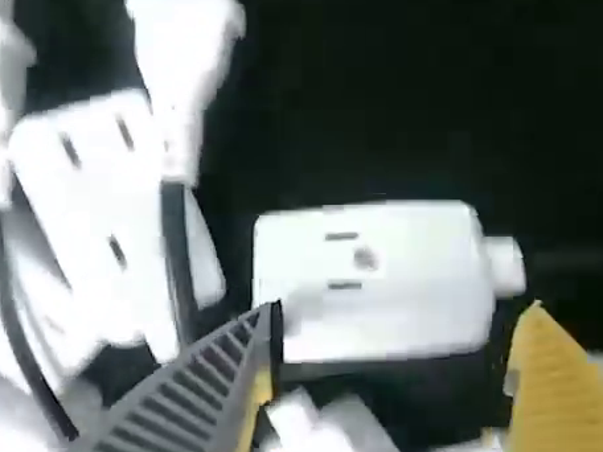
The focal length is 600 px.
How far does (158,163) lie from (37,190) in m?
0.025

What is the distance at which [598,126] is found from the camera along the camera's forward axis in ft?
0.440

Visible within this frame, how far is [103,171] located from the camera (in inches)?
5.07

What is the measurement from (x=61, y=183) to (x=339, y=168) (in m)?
0.061

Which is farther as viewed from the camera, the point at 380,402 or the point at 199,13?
the point at 380,402

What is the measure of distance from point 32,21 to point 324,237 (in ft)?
0.278

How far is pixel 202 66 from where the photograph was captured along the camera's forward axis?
12.7cm

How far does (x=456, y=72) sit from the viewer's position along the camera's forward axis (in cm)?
13.5

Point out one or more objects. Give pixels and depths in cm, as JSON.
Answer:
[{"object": "upright plug", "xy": [184, 32], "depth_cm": 12.6}, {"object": "outlet socket", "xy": [362, 279], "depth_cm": 12.4}]

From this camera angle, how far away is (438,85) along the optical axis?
136 millimetres

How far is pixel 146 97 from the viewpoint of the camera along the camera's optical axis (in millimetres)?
130

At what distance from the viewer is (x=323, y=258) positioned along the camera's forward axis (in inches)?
5.00

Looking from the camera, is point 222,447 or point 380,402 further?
point 380,402

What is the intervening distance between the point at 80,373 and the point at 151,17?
0.308ft

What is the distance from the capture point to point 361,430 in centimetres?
13.8

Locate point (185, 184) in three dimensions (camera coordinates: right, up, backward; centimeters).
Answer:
(-2.5, 0.9, -12.9)

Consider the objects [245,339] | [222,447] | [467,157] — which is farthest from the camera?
[467,157]

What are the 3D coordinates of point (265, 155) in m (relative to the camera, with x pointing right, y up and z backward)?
(-0.009, 0.017, -0.143)
